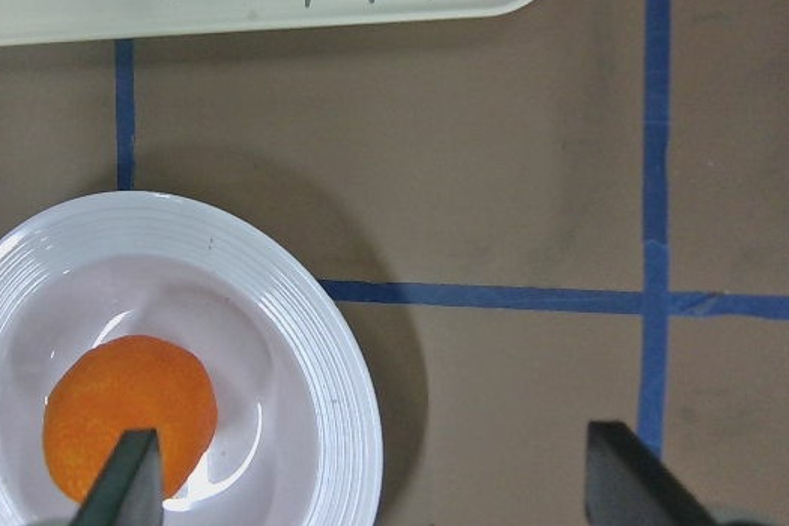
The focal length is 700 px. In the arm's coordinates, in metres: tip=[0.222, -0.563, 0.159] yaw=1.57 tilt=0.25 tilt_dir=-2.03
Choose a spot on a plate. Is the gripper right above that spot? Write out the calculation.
Plate: at (108, 265)
Spot straight below the gripper: (426, 314)
Error right in the picture ≈ -0.144 m
Error up in the picture ≈ 0.026 m
Picture right, in the arm's axes = (cos(yaw), sin(yaw)) = (cos(1.57), sin(1.57)) = (0.001, 1.000)
Picture up, in the arm's axes = (-sin(yaw), cos(yaw)) = (-1.000, 0.001)
Move = error right * picture right + error up * picture up = -0.144 * (0.001, 1.000) + 0.026 * (-1.000, 0.001) = (-0.026, -0.144) m
Goal = tip + move = (0.222, -0.563) + (-0.026, -0.144) = (0.196, -0.707) m
Distance to move = sqrt((-0.026)^2 + (-0.144)^2) = 0.146 m
Lined up (within 0.02 m)? 0.146 >= 0.02, so no
